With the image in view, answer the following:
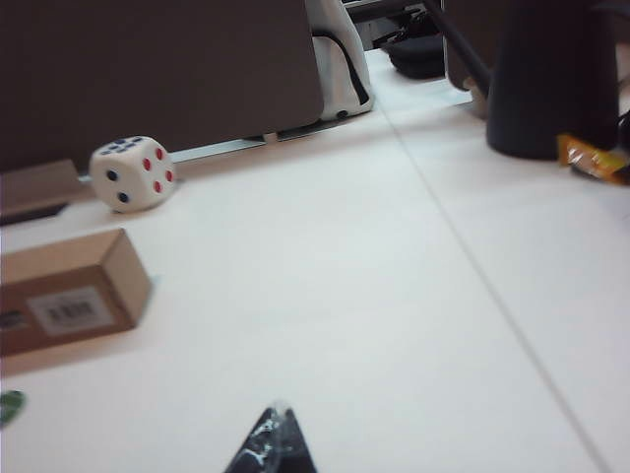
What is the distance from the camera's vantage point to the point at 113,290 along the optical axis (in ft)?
1.206

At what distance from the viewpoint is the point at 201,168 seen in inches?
28.39

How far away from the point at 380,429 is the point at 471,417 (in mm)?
50

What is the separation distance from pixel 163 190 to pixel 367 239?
33.4 centimetres

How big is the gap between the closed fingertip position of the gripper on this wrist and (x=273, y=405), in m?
0.202

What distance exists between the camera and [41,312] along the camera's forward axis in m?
0.371

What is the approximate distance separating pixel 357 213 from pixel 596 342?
26.0 cm

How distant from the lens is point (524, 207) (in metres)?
0.425

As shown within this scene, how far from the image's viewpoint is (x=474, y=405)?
254 millimetres

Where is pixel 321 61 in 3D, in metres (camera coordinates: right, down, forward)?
(0.001, -0.282, 0.731)

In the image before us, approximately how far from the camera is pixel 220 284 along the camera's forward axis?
16.38 inches

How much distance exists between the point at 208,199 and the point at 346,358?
1.202 feet

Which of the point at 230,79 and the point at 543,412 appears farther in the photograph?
the point at 230,79

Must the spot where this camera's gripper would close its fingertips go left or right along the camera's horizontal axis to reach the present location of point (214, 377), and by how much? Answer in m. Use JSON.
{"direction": "left", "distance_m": 0.066}

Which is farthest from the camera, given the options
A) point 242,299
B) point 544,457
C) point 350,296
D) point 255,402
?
point 242,299

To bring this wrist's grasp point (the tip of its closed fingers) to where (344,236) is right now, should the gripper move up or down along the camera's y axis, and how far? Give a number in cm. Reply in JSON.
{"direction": "up", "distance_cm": 3.5}

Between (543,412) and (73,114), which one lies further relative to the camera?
(73,114)

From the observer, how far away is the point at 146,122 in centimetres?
72.5

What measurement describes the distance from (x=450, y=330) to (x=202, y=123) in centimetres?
56.4

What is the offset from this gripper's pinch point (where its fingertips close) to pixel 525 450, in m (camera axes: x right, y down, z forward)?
(0.112, 0.071, 0.130)

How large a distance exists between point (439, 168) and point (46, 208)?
59.5 cm

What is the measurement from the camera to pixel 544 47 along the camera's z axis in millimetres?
455

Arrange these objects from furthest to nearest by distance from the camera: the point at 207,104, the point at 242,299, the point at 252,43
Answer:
the point at 207,104 → the point at 252,43 → the point at 242,299

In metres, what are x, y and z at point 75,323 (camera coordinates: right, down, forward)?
(-0.206, 0.074, 0.378)

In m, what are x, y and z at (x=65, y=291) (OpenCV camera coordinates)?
(-0.206, 0.045, 0.364)

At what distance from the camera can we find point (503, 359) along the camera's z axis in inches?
10.90

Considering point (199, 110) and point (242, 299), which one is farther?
point (199, 110)
